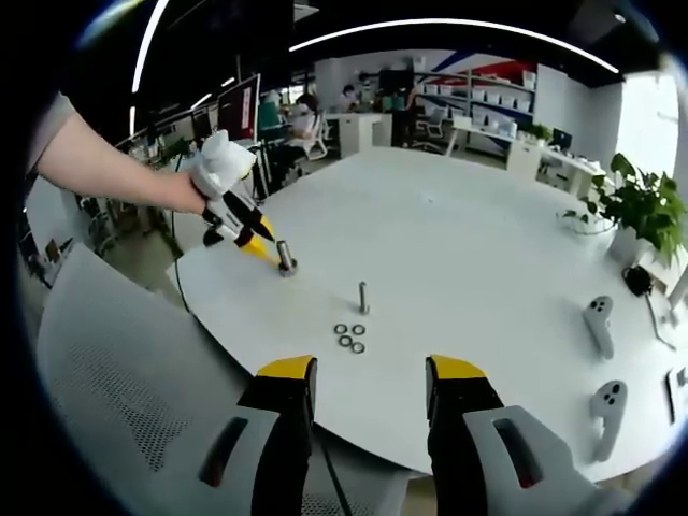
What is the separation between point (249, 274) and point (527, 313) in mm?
514

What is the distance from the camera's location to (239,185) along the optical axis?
32.4 cm

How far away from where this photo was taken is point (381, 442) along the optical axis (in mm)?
189

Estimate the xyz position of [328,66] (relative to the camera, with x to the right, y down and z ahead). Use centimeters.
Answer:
(-80.9, -473.7, 406.4)

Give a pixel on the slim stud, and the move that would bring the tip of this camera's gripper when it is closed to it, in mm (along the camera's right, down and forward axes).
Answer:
(363, 298), offset (-8, -1, 186)

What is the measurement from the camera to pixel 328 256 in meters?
0.441

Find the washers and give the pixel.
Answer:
(346,340)

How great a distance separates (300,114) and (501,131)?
2.629 meters

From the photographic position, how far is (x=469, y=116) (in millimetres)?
4009

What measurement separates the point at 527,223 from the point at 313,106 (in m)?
2.795

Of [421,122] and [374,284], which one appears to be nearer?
[374,284]

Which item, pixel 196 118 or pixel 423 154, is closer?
pixel 423 154

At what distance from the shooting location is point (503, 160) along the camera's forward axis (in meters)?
3.876

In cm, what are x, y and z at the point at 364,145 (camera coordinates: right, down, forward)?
(6.1, -188.4, 347.1)

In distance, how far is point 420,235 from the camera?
48.1 cm

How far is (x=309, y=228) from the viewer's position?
52.7 cm

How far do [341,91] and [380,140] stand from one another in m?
2.187

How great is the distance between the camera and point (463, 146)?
442.3cm

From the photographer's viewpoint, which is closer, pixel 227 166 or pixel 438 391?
pixel 438 391
